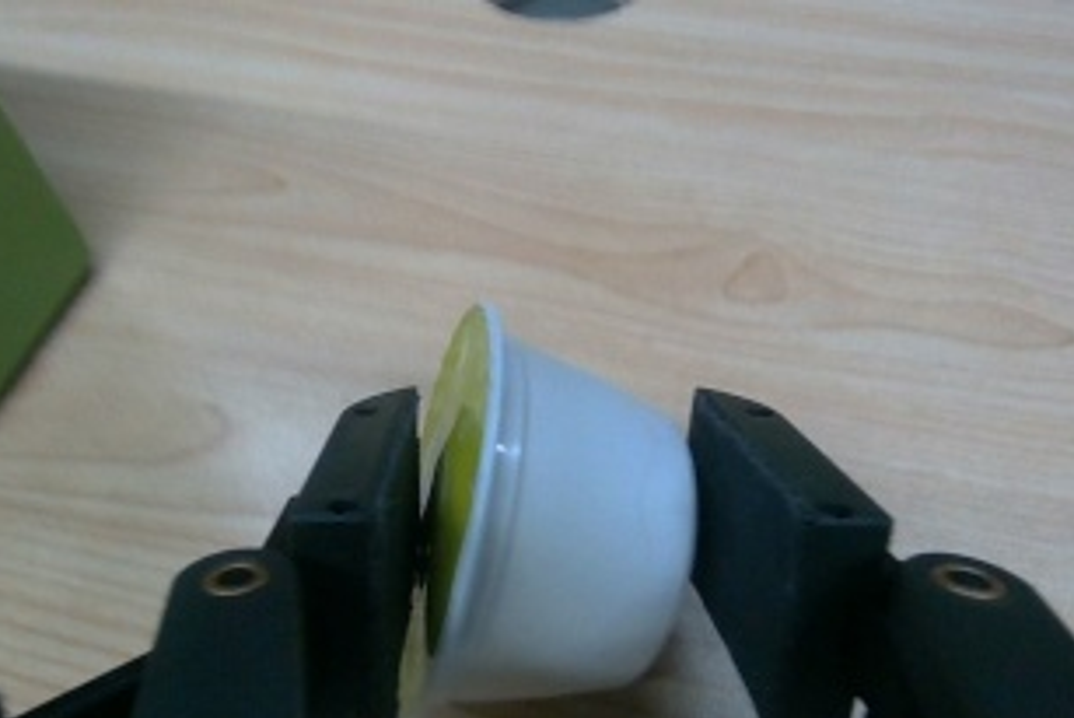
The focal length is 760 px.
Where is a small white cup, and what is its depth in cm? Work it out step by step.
Location: (585, 527)
Edges: (541, 694), (566, 366)
Size in pixels = √((566 − 541)² + (694 − 366)²) = 329 px
Real size ≈ 3.8 cm
Depth = focal length × real size ÷ size in pixels = 760 × 3.8 ÷ 329 = 8.8 cm
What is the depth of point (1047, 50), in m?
0.19
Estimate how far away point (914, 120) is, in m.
0.18
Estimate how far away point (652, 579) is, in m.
0.08
